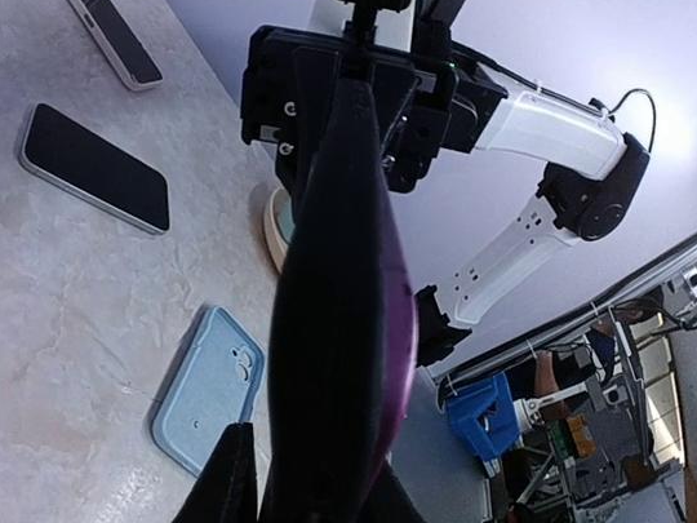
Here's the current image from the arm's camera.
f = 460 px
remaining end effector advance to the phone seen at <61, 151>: 0.247 metres.
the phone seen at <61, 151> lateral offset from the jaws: 0.174 metres left.
